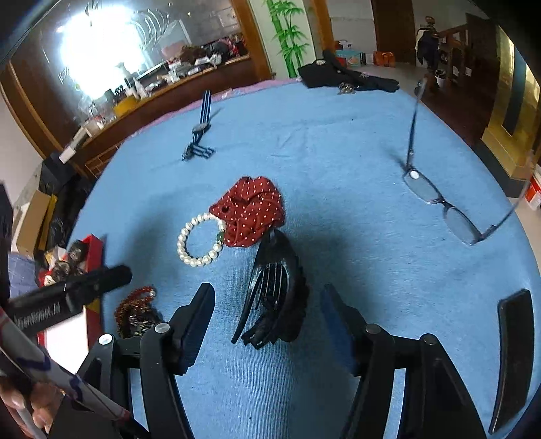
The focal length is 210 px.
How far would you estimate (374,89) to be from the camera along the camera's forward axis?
36.9cm

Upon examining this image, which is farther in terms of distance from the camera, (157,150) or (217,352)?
(157,150)

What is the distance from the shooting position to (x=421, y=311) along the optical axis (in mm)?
139

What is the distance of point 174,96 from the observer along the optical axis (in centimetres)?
59.9

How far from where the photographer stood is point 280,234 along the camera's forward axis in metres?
0.187

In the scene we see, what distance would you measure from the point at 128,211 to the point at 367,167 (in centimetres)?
39.9

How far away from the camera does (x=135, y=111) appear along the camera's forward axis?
60.8 centimetres

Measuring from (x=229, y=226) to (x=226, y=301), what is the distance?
0.075 metres

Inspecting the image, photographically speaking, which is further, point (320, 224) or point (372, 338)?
point (320, 224)

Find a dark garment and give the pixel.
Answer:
[338,74]

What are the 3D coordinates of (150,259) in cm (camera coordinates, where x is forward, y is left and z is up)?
(24.7, 15.6, -3.5)

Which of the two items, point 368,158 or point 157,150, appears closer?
point 368,158

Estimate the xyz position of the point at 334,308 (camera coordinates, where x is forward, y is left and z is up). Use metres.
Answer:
(0.089, -0.032, -0.035)

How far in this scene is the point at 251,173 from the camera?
28.4 cm

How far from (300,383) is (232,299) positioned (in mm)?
102

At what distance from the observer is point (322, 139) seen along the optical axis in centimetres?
29.3

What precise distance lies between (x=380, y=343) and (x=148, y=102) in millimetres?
915

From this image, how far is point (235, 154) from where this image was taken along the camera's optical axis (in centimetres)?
32.0
